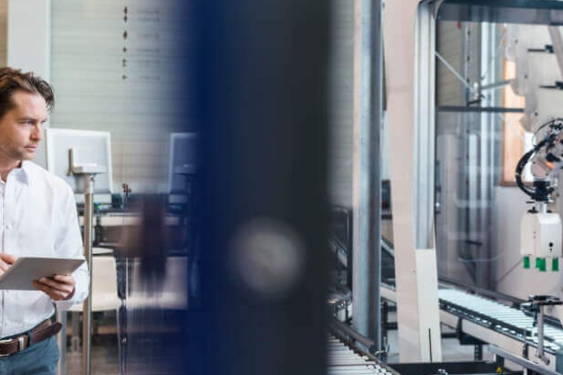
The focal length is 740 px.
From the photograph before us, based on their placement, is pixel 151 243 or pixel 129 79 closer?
pixel 151 243

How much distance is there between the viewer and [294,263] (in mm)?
358

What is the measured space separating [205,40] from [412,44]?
2851 mm

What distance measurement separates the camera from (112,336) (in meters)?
3.04

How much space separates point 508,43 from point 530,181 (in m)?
1.50

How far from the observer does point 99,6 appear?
1.63 meters

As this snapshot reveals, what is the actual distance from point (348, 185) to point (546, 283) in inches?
253

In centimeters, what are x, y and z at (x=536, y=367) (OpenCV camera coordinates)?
(98, 70, 288)

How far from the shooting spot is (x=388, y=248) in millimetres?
5510

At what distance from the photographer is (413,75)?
314cm

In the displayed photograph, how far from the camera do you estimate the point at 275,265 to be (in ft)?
1.20

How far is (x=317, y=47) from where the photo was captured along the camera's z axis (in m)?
0.36

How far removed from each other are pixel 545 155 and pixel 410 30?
30.1 inches

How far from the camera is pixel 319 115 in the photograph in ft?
1.19

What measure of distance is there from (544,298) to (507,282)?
4502 mm

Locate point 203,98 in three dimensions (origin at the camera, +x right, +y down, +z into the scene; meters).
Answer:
(-0.04, -0.05, 0.38)

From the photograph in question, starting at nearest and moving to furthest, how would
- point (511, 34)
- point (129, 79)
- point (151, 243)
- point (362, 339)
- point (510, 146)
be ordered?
point (151, 243) → point (129, 79) → point (362, 339) → point (511, 34) → point (510, 146)

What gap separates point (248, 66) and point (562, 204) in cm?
547

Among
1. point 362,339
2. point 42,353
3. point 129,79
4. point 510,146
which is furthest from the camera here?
point 510,146

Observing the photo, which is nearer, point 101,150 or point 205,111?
point 205,111

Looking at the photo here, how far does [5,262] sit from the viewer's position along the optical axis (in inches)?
71.8

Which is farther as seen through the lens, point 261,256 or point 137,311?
point 137,311

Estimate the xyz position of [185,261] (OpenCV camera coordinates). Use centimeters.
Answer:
(-5, 4, 42)
